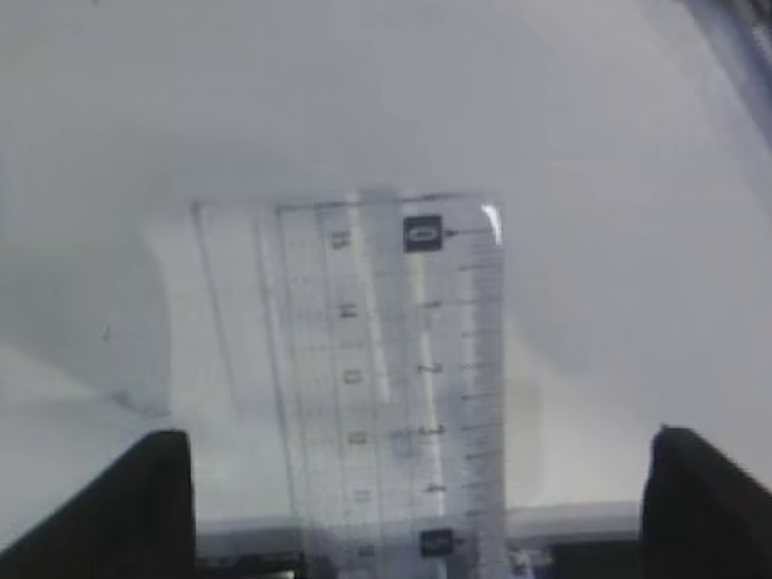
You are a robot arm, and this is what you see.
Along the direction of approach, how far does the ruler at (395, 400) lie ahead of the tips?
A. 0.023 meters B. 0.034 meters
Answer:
A
